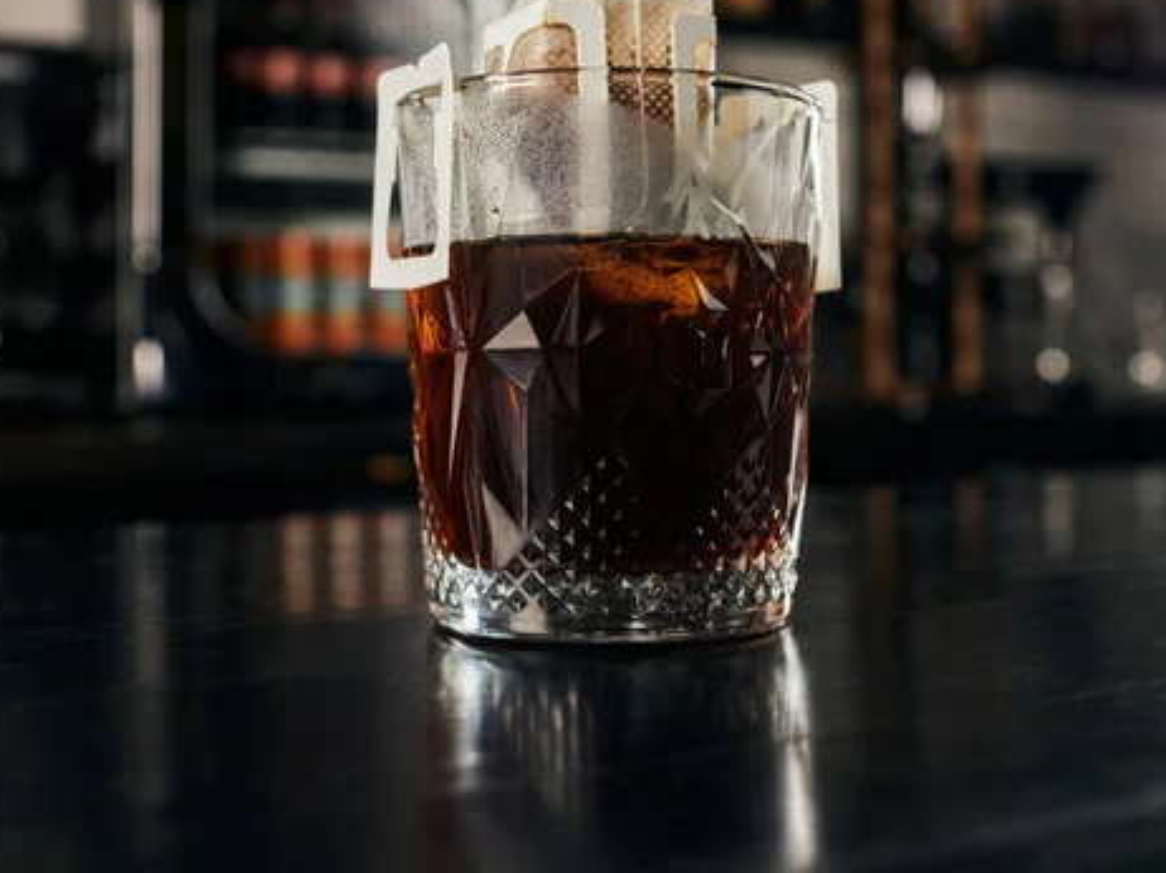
i need the depth for the glass base
1) 113.8 cm
2) 70.2 cm
3) 43.3 cm
3
Check: the paper drip filter bag seen at 601,132 nearer than 80 cm to camera?
1) Yes
2) No
1
How far into the scene is the point at 637,579, counting from the camera?
1) 98.3 cm
2) 43.4 cm
3) 65.3 cm
2
Say whether the glass rim is located less than 20 cm from the camera that shot this.
1) Yes
2) No
2
distance the glass base seen at 612,601 and the coffee drip bag on glass seen at 609,316
1) 8.6 cm
2) 3.5 cm
3) 5.5 cm
4) 2.2 cm
3
